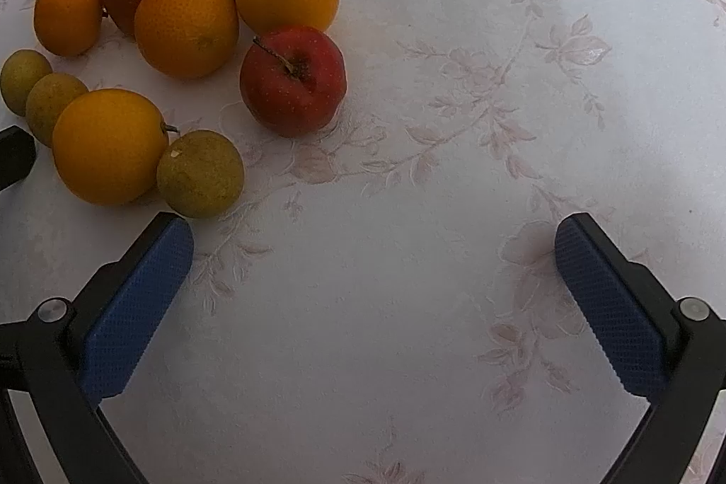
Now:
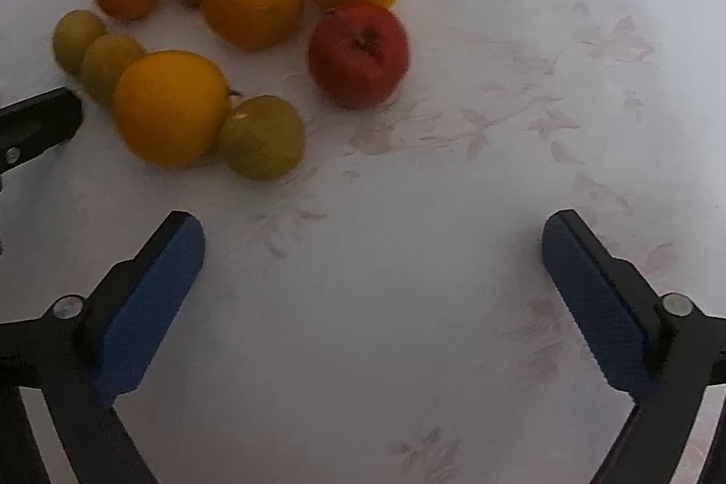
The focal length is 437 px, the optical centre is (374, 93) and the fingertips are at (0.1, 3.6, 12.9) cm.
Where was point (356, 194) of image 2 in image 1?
[299, 227]
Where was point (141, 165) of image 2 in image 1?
[87, 206]
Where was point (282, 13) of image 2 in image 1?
[215, 42]
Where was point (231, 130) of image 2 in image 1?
[166, 169]
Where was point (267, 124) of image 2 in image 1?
[200, 161]
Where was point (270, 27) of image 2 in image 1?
[204, 57]
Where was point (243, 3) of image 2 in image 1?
[173, 34]
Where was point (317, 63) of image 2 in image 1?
[249, 92]
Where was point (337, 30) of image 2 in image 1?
[267, 57]
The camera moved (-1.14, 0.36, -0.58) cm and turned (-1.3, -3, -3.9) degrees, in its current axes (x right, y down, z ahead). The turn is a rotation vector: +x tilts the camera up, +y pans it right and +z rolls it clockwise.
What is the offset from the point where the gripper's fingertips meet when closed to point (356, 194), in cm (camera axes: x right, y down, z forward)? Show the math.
In image 1: (299, 227)
Lens distortion: small
Corrected for the turn = (299, 227) rotated by (1.3, 3, 3.9) degrees = (314, 211)
Shift in x = 314 − 356 = -42 px
Pixels from centre = 314 − 374 = -60 px
Depth = (focal length × move right − pixels from centre × move ahead) / shift = (437 × (-1.14) − (-60) × (-0.58)) / (-42) = (-498.18 − 34.8) / (-42) = -532.98 / (-42) = 12.7 cm
Right of the camera = (x − centre x) × depth / focal length = (356 − 374) × 12.7 / 437 = -0.5 cm
Down from the camera = (y − centre y) × depth / focal length = (194 − 93) × 12.7 / 437 = 2.9 cm
Offset = (right, down, depth) − fingertips = (-0.5, 2.9, 12.7) − (0.1, 3.6, 12.9) = (-0.6, -0.7, -0.2) cm
Between the fingers? yes
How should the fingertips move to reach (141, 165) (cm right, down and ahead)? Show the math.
In image 1: (87, 206)
Lens distortion: too large to triangulate
Depth ≈ 12.6 cm
Right of the camera ≈ -7.5 cm
Down from the camera ≈ 2.3 cm
Offset = (right, down, depth) − fingertips = (-7.5, 2.3, 12.6) − (0.1, 3.6, 12.9) = (-7.6, -1.3, -0.3) cm
Between the fingers? no
